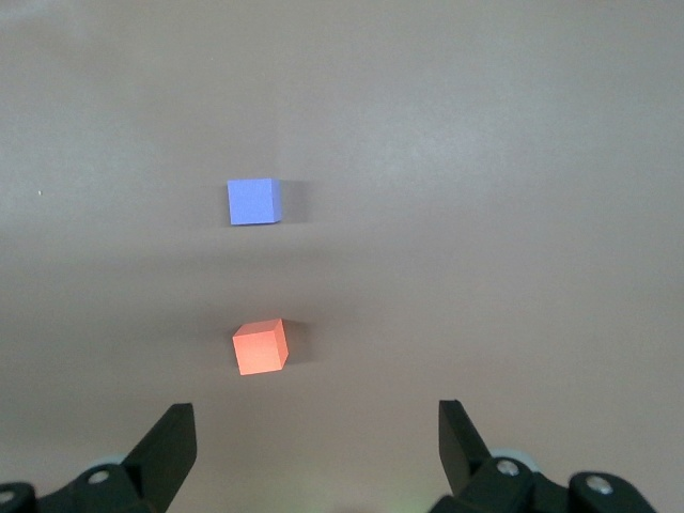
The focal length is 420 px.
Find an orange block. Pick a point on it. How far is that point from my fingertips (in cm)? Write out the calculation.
Where the fingertips would meet: pixel (317, 408), depth ≈ 16.4 cm
Orange block: pixel (260, 342), depth ≈ 59.4 cm
Ahead = object depth − fingertip depth = 59.4 − 16.4 = 43.0 cm
Right of the fingertips ≈ -11.0 cm
Down from the fingertips ≈ 6.1 cm
Straight-line distance = √(ahead² + right² + down²) = √(43.0² + (-11.0)² + 6.1²) = 44.8 cm
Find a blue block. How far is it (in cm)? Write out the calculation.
Location: (254, 197)
Edges: (253, 178), (256, 223)
Size in pixels = √((256 − 253)² + (223 − 178)²) = 45 px
Actual size ≈ 6.0 cm
Depth = focal length × actual size / size in pixels = 420 × 6.0 / 45 = 56.0 cm
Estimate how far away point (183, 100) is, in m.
0.60
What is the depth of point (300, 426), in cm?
68.0
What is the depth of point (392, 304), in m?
0.64
